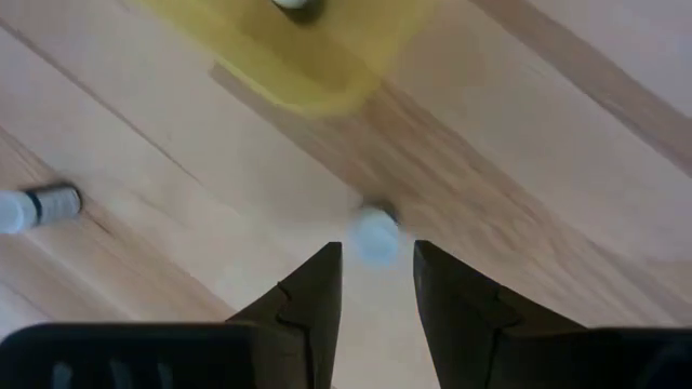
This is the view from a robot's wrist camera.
Q: in the gripper frame, how should the end effector translate to align with the white cap @ x=17, y=210? Reply in plain English.
Answer:
149 millimeters to the left and 1 millimeter up to line up with the white cap @ x=17, y=210.
How much distance separates the camera from the white cap @ x=17, y=210? Tell me briefly.
Answer:
That's 145 millimeters.
